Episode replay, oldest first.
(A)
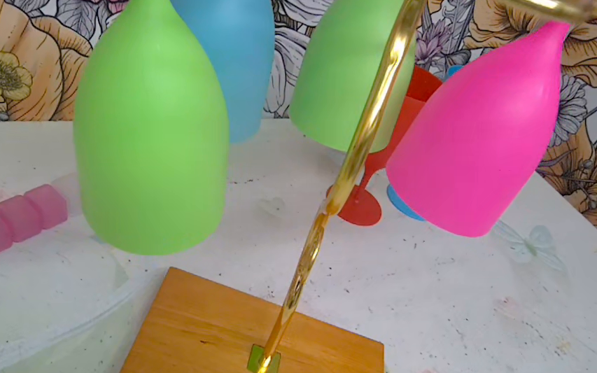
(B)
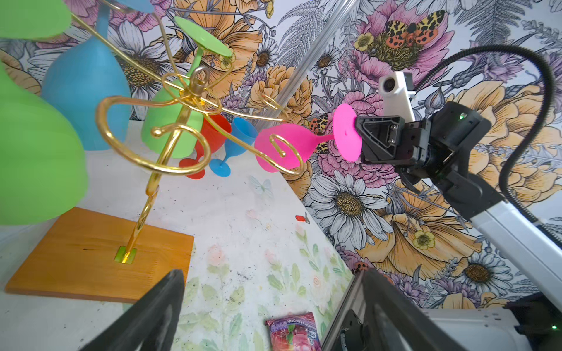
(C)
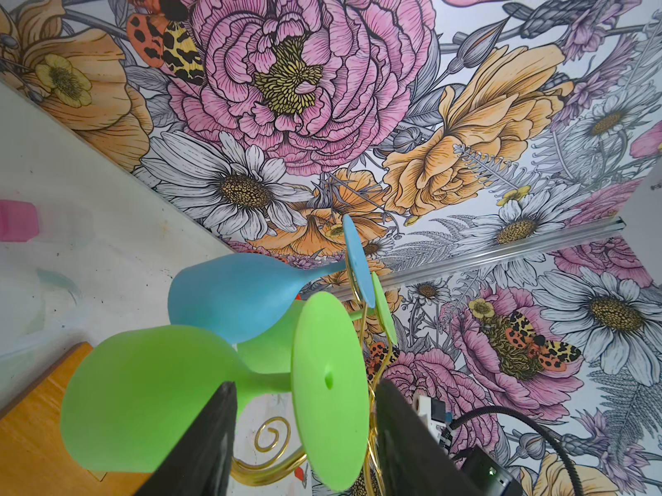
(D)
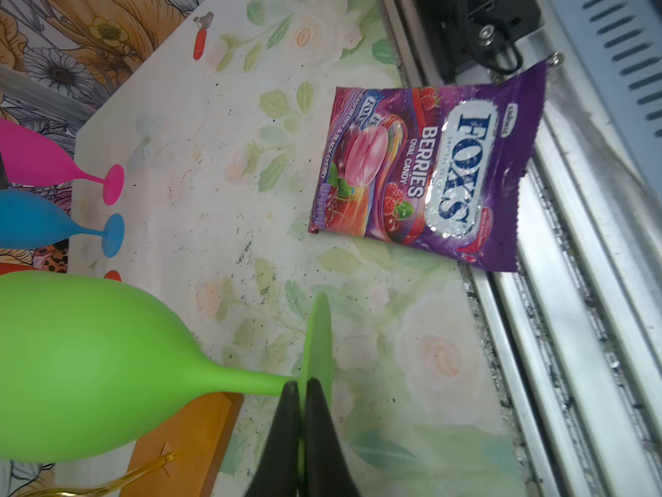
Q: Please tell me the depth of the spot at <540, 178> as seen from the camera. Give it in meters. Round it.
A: around 0.21 m
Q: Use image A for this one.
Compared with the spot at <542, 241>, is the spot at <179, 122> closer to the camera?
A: yes
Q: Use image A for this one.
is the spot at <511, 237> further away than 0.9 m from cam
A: no
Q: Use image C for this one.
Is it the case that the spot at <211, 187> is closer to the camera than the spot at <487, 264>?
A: yes
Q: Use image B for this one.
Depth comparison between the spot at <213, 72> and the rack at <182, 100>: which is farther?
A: the spot at <213, 72>
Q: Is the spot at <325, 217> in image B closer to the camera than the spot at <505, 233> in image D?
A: no
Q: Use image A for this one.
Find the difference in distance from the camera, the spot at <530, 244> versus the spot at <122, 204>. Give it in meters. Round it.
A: around 0.46 m
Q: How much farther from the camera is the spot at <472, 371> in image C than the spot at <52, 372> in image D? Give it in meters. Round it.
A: 0.74 m
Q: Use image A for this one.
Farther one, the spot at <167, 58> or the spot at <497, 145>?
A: the spot at <497, 145>
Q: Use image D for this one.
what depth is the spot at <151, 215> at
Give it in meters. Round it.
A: around 0.42 m
